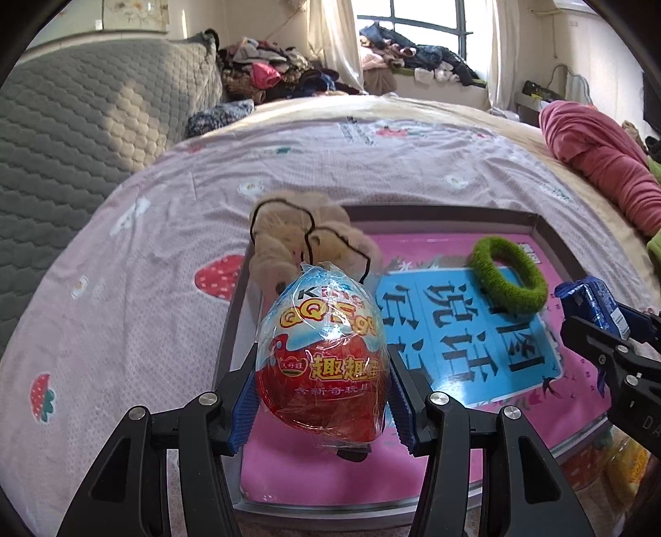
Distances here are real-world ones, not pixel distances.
Please compute the straight-line distance between the spot at (x=379, y=378) and the spot at (x=179, y=352). -> The distance of the spot at (x=379, y=378) from the spot at (x=179, y=352) is about 15.0 centimeters.
Say whether the spot at (x=220, y=143) is located less than 40 centimeters from the camera that shot this. Answer yes or no. -> No.
Measure the spot at (x=139, y=212) to the spot at (x=240, y=208), straight line. -> The 3D distance between the spot at (x=139, y=212) and the spot at (x=240, y=208) comes to 19.6 centimeters.
